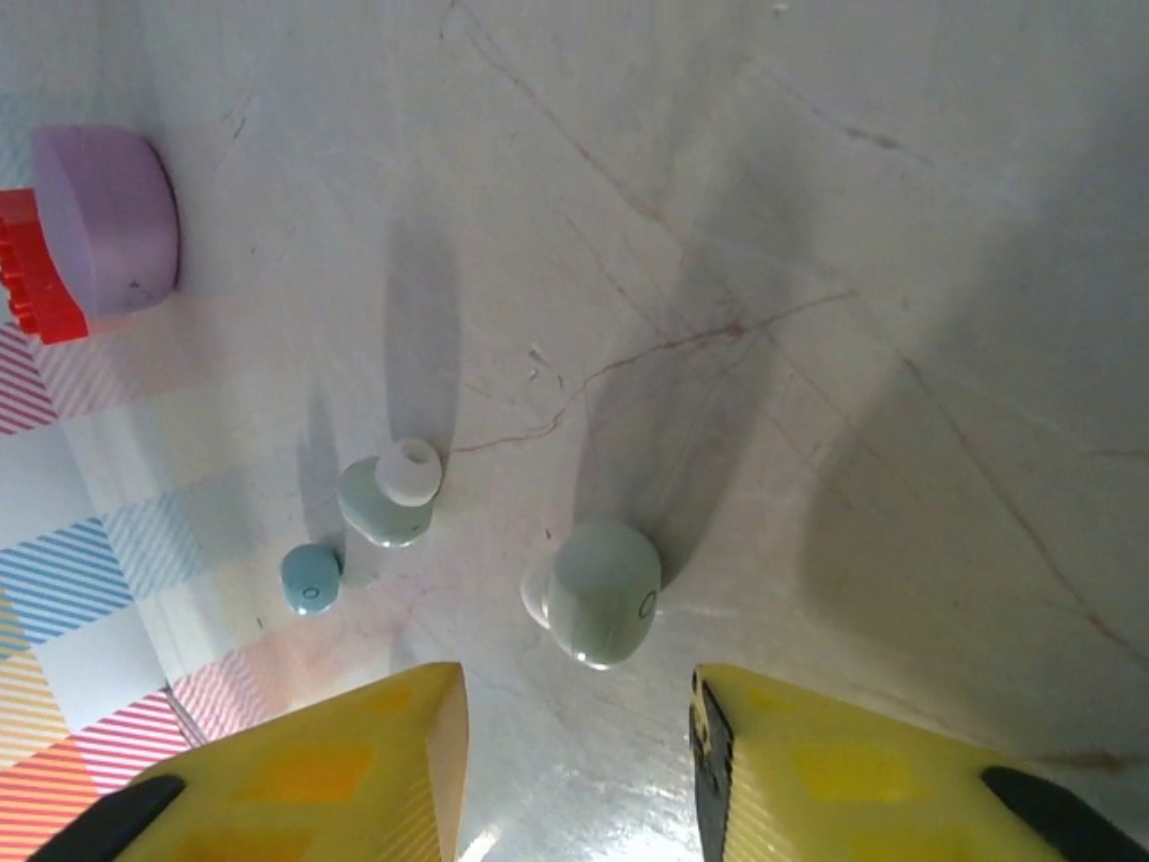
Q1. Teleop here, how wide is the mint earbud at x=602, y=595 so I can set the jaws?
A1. around 2 centimeters

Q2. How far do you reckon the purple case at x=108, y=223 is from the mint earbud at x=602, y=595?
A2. around 17 centimeters

